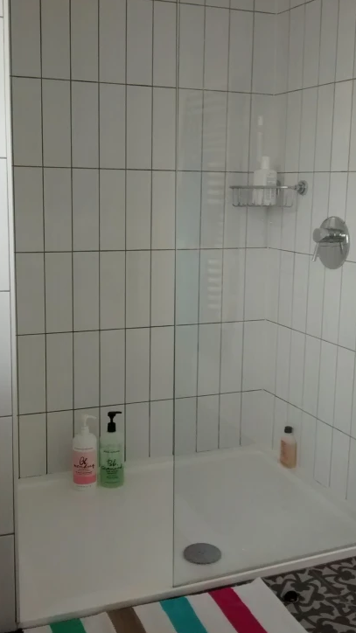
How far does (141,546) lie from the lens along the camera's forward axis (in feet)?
6.85

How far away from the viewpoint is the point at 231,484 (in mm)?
2269

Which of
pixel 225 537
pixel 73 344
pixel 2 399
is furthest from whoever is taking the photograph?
pixel 73 344

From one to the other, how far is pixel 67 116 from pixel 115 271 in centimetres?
55

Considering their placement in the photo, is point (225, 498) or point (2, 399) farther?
point (225, 498)

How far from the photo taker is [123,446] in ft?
8.35

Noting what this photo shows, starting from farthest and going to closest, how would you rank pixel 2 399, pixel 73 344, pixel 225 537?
pixel 73 344 → pixel 225 537 → pixel 2 399

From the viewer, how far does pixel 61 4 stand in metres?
2.21

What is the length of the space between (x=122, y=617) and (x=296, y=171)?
148cm

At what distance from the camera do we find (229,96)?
230 cm

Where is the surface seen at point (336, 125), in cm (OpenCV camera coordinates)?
(50, -61, 219)

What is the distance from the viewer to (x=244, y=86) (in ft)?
7.73

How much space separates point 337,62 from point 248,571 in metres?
1.55

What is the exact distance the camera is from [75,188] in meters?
2.34

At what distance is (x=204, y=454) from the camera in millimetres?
2257

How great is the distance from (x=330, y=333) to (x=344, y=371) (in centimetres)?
13

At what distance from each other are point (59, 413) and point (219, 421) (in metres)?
0.56

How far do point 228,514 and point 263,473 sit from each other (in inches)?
9.8

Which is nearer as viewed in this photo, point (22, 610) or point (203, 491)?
point (22, 610)

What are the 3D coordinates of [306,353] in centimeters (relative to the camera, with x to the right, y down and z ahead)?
(44, 13, 239)

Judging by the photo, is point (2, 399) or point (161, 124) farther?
point (161, 124)

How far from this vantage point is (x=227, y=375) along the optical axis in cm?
242

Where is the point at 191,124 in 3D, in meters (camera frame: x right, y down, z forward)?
(0.04, -0.62, 2.22)
